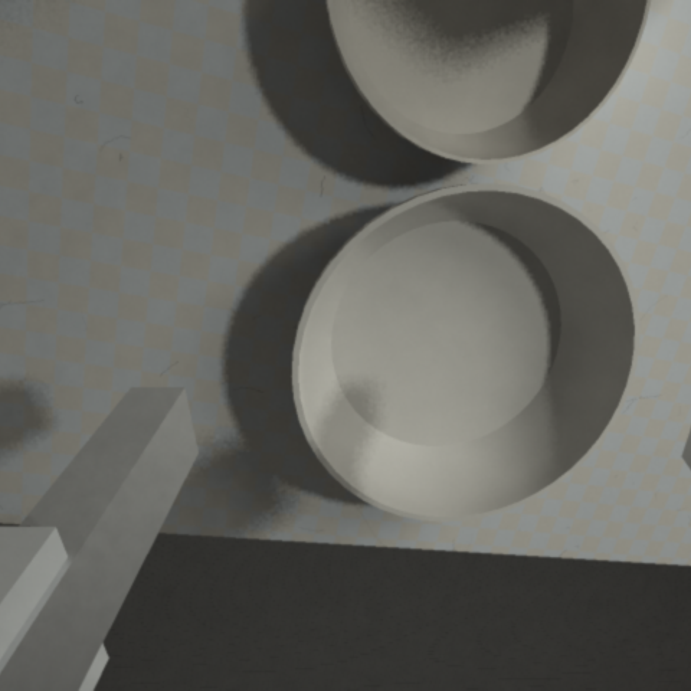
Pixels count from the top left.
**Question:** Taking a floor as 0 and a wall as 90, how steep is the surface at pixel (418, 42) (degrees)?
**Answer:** 0

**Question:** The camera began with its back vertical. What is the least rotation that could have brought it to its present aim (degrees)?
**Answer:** 70

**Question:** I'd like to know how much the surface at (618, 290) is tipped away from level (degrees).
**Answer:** 83

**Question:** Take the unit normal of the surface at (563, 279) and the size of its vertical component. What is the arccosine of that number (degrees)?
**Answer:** 52

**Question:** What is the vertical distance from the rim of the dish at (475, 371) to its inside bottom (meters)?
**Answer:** 0.030

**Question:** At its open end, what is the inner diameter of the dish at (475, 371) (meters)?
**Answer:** 0.116

